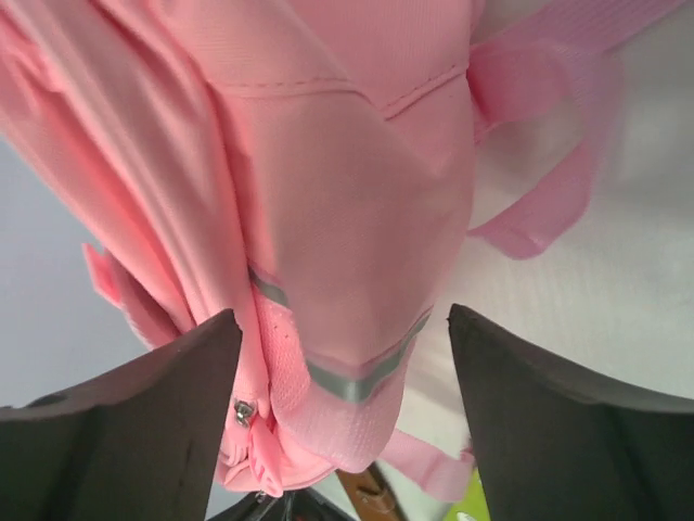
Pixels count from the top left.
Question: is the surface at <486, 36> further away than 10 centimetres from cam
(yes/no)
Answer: yes

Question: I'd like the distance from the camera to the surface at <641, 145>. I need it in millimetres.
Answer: 143 millimetres

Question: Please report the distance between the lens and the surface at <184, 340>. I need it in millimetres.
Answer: 111 millimetres

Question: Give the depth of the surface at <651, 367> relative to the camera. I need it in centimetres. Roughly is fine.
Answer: 18 centimetres

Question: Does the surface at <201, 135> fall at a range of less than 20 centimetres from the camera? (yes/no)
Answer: yes

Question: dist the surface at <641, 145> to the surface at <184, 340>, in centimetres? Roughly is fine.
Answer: 16 centimetres

